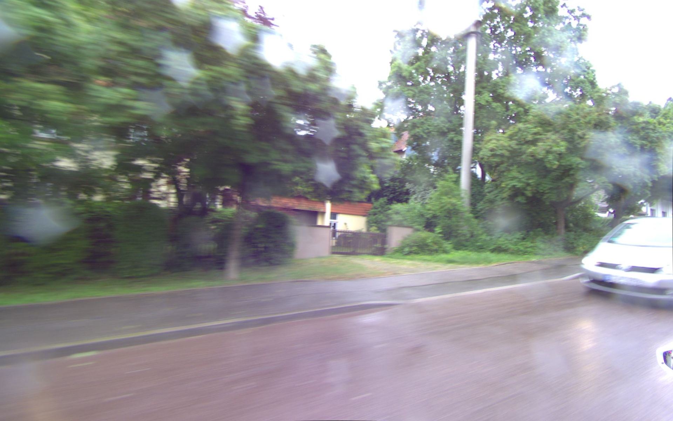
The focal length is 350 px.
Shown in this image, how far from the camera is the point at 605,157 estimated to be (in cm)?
1191

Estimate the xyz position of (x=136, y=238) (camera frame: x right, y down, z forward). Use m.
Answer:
(-4.62, 0.56, 7.87)

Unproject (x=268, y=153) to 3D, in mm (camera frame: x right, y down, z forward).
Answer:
(-1322, -1068, 6466)

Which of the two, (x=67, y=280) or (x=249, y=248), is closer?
(x=67, y=280)

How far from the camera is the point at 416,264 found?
10.1 metres

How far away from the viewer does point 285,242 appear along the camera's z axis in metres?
9.83

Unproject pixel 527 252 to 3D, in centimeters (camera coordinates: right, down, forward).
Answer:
(662, 133, 1211)

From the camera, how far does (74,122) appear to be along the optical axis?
5.50 meters

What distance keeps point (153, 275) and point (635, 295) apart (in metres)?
10.1

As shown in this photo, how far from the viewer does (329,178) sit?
10034 millimetres

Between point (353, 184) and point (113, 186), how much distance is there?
7.01m

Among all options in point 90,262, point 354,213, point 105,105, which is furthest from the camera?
point 354,213

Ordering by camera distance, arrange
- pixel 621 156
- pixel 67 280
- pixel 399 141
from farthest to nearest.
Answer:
1. pixel 399 141
2. pixel 621 156
3. pixel 67 280

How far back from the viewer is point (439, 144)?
18.9 m

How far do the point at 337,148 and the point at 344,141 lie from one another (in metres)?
0.23

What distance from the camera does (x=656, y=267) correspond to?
635cm

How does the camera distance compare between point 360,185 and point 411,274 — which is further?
point 360,185

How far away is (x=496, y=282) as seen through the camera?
7574 millimetres

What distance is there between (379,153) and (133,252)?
19.6ft

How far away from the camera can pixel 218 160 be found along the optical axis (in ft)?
22.0

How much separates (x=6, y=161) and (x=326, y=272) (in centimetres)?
574

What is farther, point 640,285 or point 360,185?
point 360,185

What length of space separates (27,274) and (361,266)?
25.7 ft
